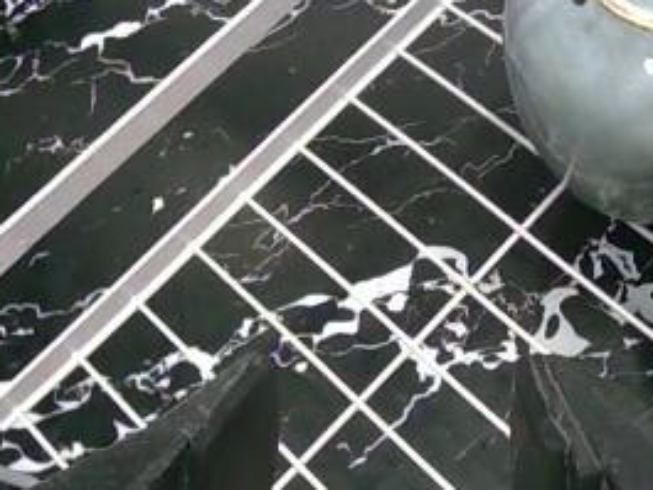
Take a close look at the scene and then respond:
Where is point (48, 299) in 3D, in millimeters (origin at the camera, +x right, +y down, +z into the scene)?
(-111, 22, 407)

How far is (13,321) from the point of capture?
16.01 inches

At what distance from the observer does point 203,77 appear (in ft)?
1.003

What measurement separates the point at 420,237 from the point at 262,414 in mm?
238

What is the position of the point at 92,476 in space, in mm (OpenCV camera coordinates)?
(-22, 22, 96)

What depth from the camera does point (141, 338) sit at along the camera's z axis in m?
0.389

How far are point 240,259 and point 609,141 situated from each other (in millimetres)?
180

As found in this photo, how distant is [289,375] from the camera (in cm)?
36.7

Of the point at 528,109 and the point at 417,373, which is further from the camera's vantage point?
the point at 417,373

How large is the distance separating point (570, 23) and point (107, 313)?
7.19 inches

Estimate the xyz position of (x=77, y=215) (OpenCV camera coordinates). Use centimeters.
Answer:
(-10.3, -1.2, 42.2)

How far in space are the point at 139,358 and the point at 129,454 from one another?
0.288 m

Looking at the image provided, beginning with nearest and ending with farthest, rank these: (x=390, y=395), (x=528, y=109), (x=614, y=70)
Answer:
(x=614, y=70) < (x=528, y=109) < (x=390, y=395)

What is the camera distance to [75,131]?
44.2cm

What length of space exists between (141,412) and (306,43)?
174 mm

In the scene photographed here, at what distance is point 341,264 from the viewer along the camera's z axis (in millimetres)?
381

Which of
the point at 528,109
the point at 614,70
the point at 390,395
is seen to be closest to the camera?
the point at 614,70

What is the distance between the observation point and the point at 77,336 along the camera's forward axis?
334 mm

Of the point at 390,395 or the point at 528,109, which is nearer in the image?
the point at 528,109

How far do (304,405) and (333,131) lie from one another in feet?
0.384

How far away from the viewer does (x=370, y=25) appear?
428mm

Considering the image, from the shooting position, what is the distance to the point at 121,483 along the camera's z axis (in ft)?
0.308
